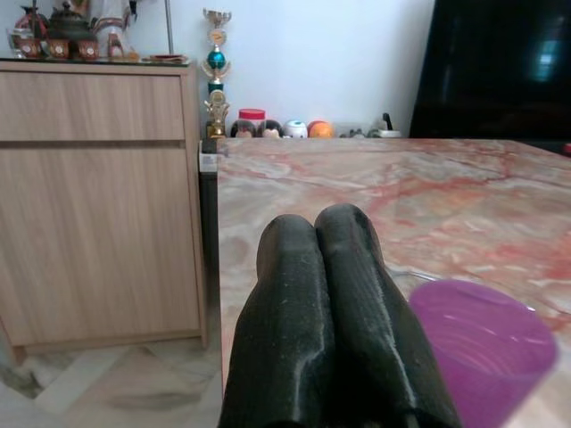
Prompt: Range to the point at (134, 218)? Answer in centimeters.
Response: It's 95.7 cm away.

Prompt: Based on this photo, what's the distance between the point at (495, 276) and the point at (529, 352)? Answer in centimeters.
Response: approx 21.1 cm

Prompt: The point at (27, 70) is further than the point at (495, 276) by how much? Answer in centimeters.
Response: It's 40.0 cm farther away.

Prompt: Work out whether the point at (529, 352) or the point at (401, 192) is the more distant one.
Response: The point at (401, 192) is deeper.

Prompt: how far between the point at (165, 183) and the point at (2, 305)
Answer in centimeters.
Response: About 58.3 cm.

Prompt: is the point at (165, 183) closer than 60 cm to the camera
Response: No

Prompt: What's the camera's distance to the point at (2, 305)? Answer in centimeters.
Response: It's about 99.1 cm away.

